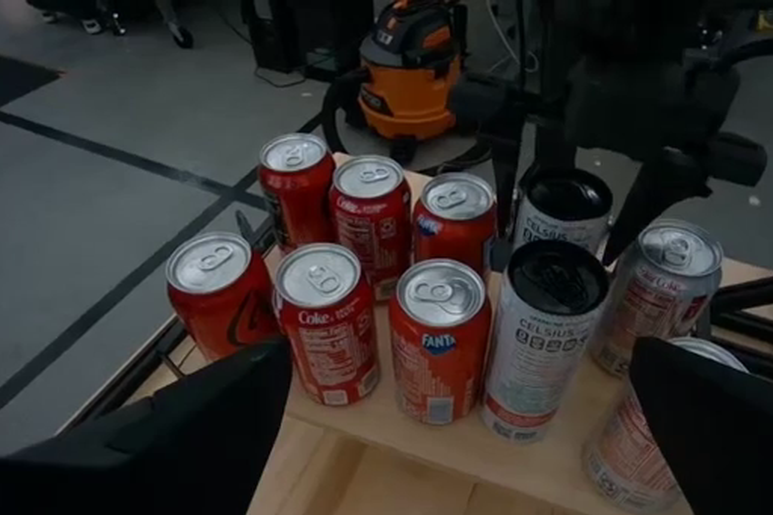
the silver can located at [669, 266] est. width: 6.1 cm
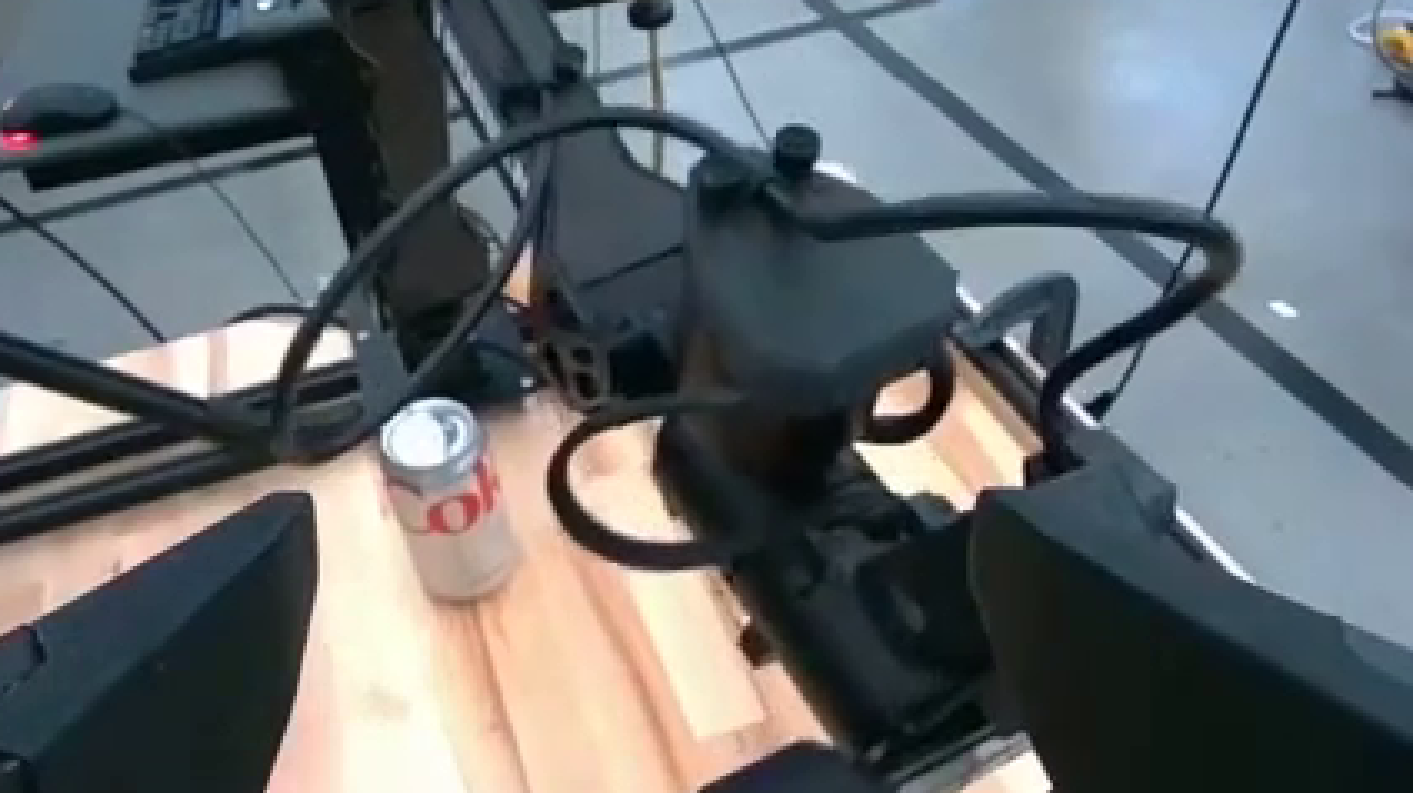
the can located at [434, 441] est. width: 6.1 cm
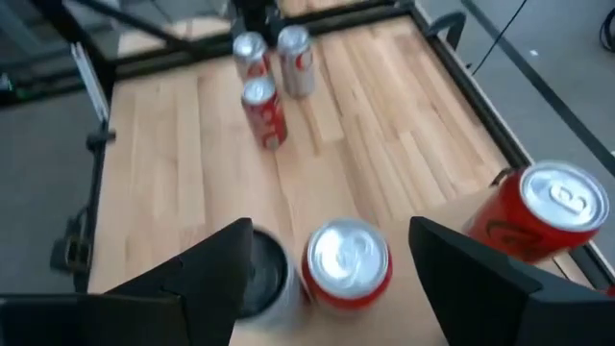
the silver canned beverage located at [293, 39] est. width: 5.9 cm
